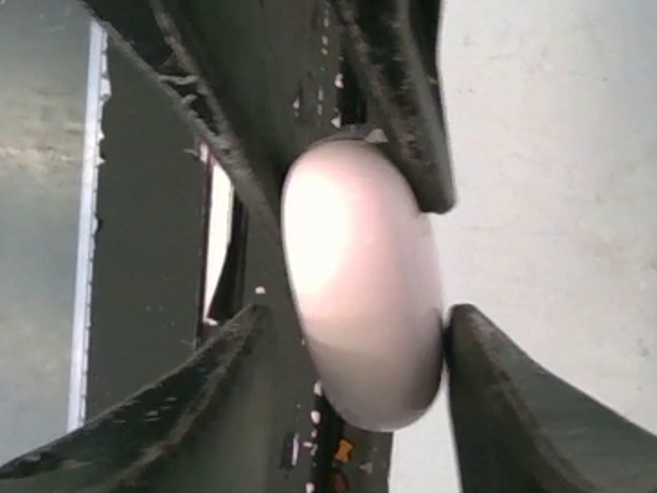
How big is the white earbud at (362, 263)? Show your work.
Actual size ≈ 5.0 cm
Opposite edges: (338, 141), (395, 428)
Size in the image = √((395 − 338)² + (428 − 141)²) = 293 px
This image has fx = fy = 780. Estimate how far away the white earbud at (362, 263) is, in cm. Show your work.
Distance from the camera = focal length × actual size ÷ size in the image = 780 × 5.0 ÷ 293 = 13.3 cm
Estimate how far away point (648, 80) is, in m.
0.302
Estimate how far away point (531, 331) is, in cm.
31.6
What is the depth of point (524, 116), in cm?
31.6
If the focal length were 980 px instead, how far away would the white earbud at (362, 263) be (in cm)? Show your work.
Distance from the camera = focal length × actual size ÷ size in the image = 980 × 5.0 ÷ 293 = 16.7 cm
